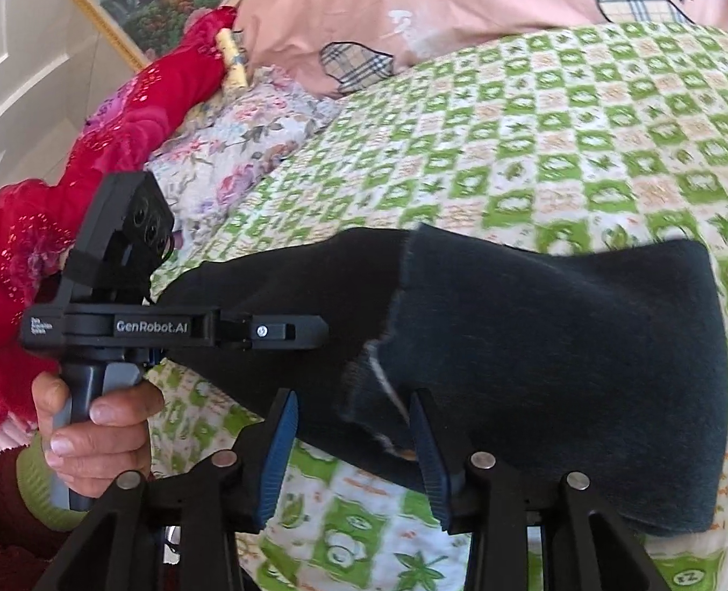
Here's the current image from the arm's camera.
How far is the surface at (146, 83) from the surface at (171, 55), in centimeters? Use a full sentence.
The surface at (146, 83) and the surface at (171, 55) sit about 10.9 cm from each other.
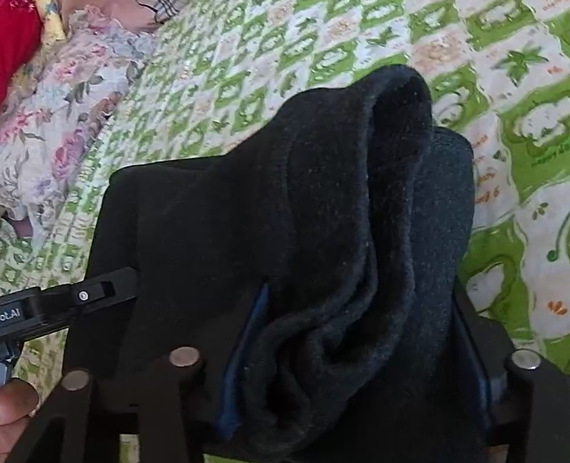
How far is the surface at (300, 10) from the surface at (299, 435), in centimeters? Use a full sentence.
The surface at (300, 10) and the surface at (299, 435) sit about 37.6 cm from each other.
